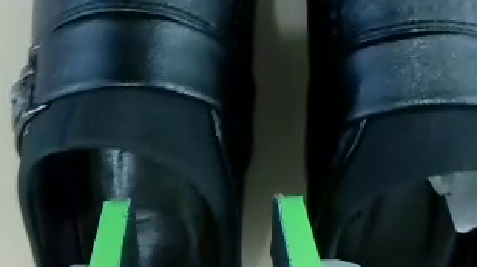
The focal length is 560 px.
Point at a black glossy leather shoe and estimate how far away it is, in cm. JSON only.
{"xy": [133, 96], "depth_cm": 15.1}
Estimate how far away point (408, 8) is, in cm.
15.5
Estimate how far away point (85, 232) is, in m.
0.162
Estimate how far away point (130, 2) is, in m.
0.161
